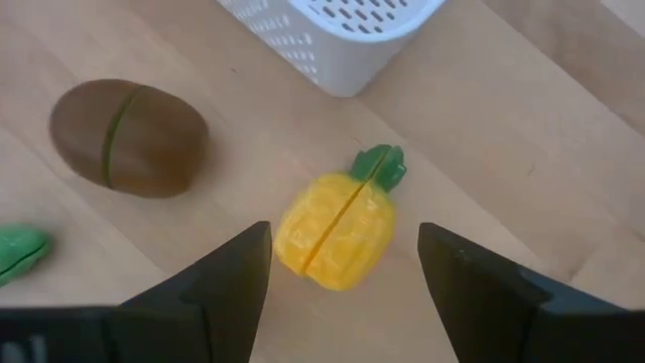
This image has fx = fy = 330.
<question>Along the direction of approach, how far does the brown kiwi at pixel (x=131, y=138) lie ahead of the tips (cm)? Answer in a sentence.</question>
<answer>The brown kiwi at pixel (x=131, y=138) lies ahead of the gripper tips, along the gripper axis, by 4.4 cm.</answer>
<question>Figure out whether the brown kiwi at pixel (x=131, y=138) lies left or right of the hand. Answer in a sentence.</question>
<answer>To line up with the brown kiwi at pixel (x=131, y=138), the gripper must shift left.</answer>
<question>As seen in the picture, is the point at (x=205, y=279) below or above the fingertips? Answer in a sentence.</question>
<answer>The point at (x=205, y=279) appears below the fingertips in the picture.</answer>
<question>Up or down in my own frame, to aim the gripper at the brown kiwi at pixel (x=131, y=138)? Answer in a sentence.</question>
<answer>In the gripper's frame, the vertical direction toward the brown kiwi at pixel (x=131, y=138) is up.</answer>
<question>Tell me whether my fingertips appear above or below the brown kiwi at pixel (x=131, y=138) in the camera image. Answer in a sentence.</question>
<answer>The fingertips appear below the brown kiwi at pixel (x=131, y=138) in the camera image.</answer>
